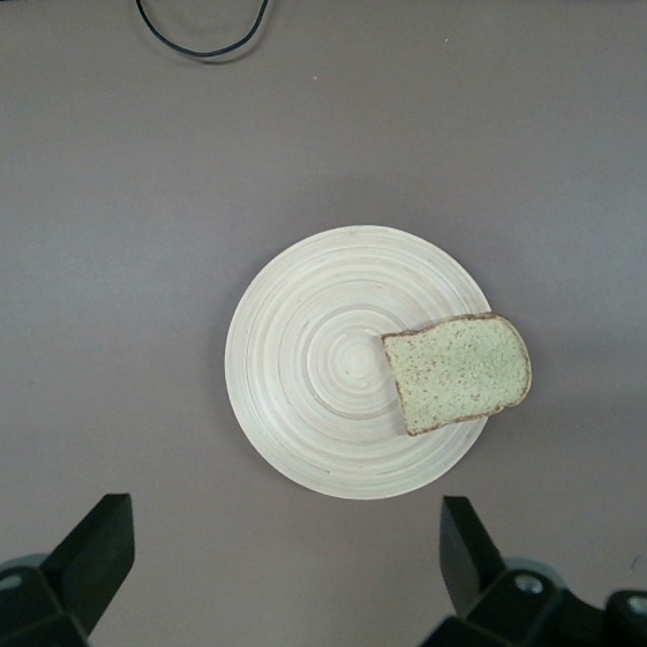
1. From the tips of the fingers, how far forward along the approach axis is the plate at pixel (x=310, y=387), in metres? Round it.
0.44
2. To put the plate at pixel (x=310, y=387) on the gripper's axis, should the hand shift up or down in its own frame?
down
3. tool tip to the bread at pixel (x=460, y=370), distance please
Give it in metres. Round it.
0.43
